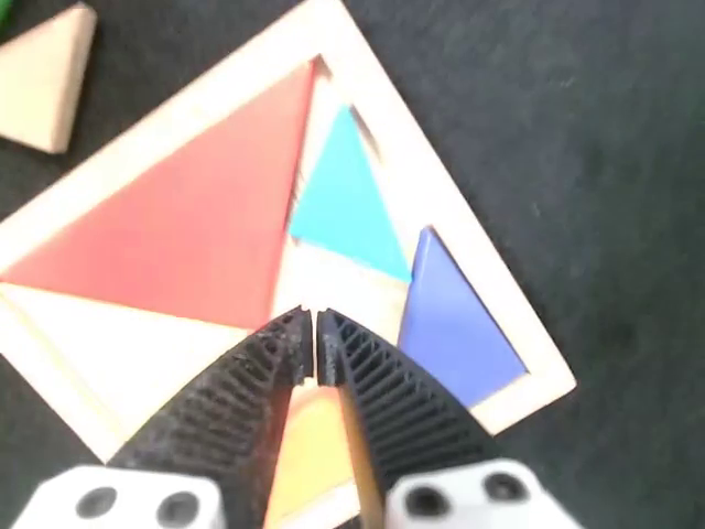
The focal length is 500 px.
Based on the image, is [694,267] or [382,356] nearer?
[382,356]

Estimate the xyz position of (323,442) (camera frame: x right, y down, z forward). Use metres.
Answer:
(-0.007, 0.054, 0.145)

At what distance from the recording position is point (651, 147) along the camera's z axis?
135mm

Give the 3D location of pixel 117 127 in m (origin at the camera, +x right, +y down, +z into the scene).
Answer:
(-0.058, -0.033, 0.127)

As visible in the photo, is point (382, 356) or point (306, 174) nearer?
point (382, 356)

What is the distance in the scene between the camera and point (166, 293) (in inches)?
5.30

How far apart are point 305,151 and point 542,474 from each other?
120mm

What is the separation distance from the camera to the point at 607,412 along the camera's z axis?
0.15 meters

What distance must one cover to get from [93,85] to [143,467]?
0.09 meters

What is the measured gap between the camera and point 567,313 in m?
0.14

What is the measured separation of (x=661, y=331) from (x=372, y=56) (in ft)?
0.37

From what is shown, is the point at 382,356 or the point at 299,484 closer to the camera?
the point at 382,356

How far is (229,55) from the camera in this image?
0.12 m

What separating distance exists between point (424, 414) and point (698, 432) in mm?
115

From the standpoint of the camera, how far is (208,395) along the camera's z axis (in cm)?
9.7

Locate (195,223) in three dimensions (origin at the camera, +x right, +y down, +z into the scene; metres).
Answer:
(-0.040, -0.009, 0.132)

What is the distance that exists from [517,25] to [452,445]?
103 mm

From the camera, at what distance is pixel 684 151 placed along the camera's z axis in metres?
0.14

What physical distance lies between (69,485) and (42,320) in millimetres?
75

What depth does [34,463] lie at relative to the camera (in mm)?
146

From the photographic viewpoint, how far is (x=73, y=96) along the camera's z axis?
123 millimetres
